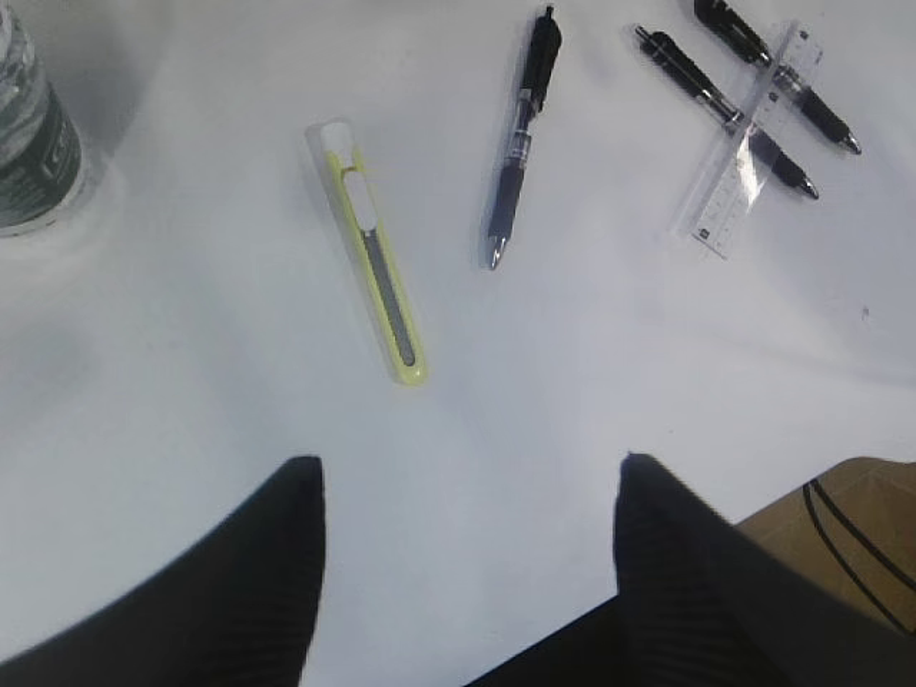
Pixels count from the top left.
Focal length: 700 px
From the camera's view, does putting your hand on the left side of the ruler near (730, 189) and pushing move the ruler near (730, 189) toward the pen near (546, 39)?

no

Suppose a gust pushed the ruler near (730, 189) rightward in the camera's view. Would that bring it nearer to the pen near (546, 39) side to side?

no

